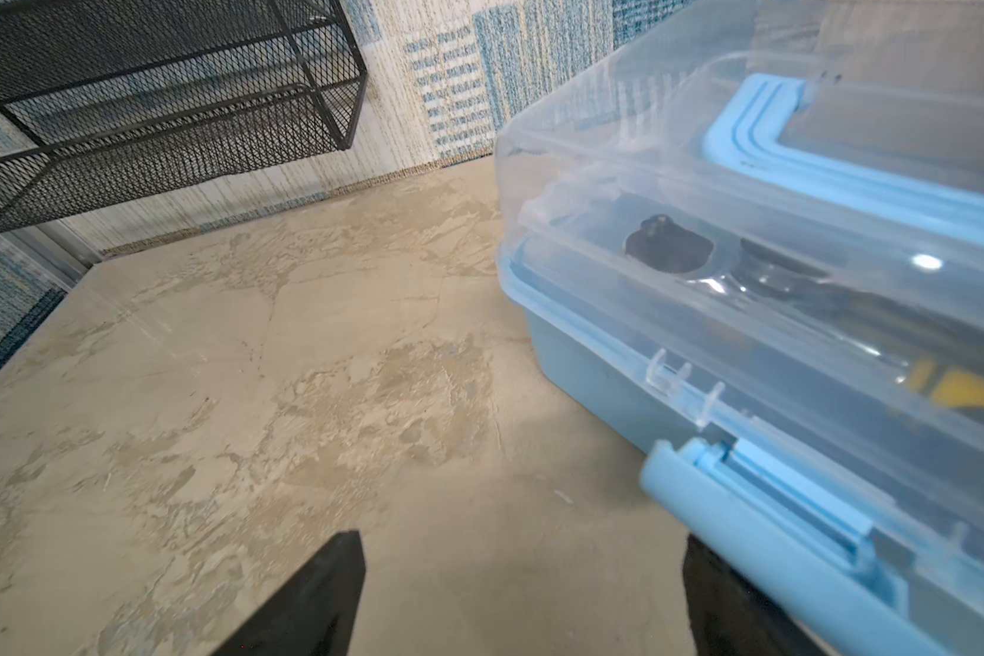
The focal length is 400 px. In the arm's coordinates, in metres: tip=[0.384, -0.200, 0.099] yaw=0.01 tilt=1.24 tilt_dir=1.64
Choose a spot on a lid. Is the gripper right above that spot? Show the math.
Lid: pixel (807, 199)
Spot straight below the gripper: (554, 628)
Gap right in the picture ≈ 0.076 m
Gap up in the picture ≈ 0.052 m
Picture right, in the arm's axes = (cos(yaw), sin(yaw)) = (cos(0.01), sin(0.01)) = (1.000, 0.010)
Picture up, in the arm's axes = (-sin(yaw), cos(yaw)) = (-0.010, 1.000)
Move = gap right × picture right + gap up × picture up = 0.076 × (1.000, 0.010) + 0.052 × (-0.010, 1.000) = (0.075, 0.053) m
Goal = tip + move = (0.384, -0.200) + (0.075, 0.053) = (0.459, -0.147) m
Length of the move = √(0.075² + 0.053²) = 0.092 m
Lined up (within 0.02 m)? 0.092 ≥ 0.02, so no
